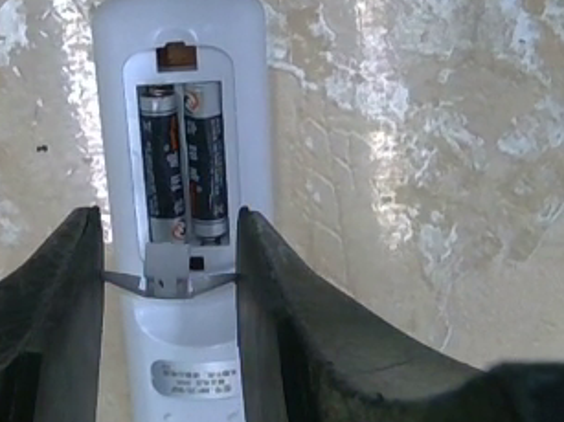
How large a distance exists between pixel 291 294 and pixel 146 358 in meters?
0.12

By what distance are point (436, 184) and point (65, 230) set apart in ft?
0.40

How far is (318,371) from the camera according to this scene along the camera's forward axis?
0.226 feet

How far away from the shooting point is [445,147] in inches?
8.28

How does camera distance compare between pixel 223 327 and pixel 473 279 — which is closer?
pixel 223 327

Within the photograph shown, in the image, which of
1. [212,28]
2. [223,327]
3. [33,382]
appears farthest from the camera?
[223,327]

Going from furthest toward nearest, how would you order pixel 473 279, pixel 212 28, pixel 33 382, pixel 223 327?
pixel 473 279 > pixel 223 327 > pixel 212 28 > pixel 33 382

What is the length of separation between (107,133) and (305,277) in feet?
0.32

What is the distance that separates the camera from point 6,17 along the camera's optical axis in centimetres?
18.8

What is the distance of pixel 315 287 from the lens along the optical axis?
0.10 m

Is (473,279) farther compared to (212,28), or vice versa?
(473,279)

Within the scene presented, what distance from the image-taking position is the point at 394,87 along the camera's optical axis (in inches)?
7.98

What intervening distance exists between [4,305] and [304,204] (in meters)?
0.13

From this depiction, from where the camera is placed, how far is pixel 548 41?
0.659ft

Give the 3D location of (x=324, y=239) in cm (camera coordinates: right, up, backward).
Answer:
(1.2, -0.8, -21.8)

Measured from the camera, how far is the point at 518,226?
8.69 inches

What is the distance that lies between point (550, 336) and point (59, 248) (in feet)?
0.56

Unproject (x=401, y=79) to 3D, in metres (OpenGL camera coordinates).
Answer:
(0.032, 0.036, -0.202)

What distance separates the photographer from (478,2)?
0.642 ft

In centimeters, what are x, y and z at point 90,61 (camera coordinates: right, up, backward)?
(-5.3, 4.2, -19.4)

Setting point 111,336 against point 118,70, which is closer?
point 118,70

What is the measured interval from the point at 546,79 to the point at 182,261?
110 mm

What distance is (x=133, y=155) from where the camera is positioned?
18.2 centimetres
